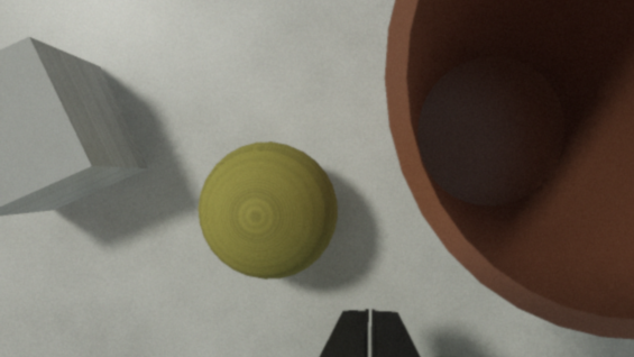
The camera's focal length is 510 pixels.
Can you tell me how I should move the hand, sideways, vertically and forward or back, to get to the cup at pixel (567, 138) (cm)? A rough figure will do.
6 cm to the right, 3 cm up and 5 cm forward.
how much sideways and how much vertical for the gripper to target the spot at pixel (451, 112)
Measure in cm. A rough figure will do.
3 cm to the right and 4 cm up.
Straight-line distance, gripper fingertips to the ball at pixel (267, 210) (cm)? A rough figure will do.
4 cm.
